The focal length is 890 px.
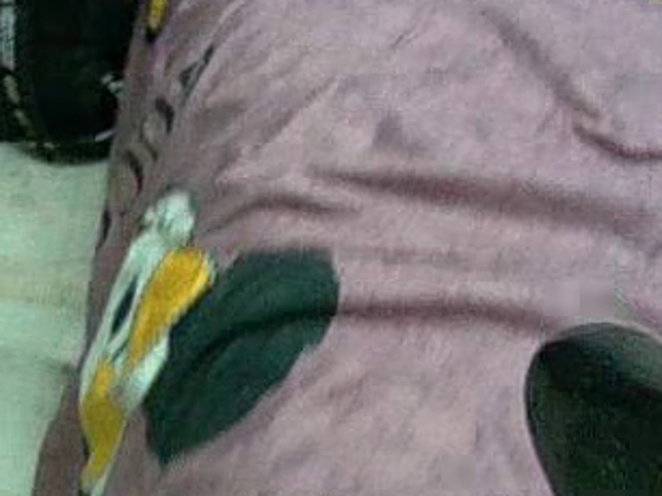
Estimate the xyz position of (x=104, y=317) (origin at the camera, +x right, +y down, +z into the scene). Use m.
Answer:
(-0.128, 0.039, 0.486)

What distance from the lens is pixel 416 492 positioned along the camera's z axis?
0.273m

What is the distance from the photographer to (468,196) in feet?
1.296

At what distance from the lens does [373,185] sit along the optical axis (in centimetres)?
39.5

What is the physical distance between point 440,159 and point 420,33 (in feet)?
0.433

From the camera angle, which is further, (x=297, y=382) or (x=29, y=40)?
(x=29, y=40)

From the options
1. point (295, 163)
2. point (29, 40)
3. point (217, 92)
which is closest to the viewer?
point (295, 163)

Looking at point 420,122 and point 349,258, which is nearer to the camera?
point 349,258

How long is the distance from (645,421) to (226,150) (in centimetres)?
36.9

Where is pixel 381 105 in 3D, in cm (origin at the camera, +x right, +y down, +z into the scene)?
(2.3, -6.9, 44.1)

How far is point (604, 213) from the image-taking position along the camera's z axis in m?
0.396

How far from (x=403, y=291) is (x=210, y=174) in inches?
5.30

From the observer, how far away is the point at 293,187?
392 millimetres

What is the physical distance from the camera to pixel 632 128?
470 millimetres

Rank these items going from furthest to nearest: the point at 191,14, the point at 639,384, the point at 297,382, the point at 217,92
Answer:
1. the point at 191,14
2. the point at 217,92
3. the point at 297,382
4. the point at 639,384

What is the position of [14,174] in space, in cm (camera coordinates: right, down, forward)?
(-36.7, -8.6, 98.8)

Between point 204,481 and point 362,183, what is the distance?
0.157m

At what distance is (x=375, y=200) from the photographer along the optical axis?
390mm

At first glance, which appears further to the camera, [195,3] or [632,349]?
[195,3]

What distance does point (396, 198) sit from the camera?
39.2 centimetres

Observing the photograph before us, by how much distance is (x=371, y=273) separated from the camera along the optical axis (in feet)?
1.146

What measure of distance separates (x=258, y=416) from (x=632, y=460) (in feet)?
0.773

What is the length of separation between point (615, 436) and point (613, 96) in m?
0.436
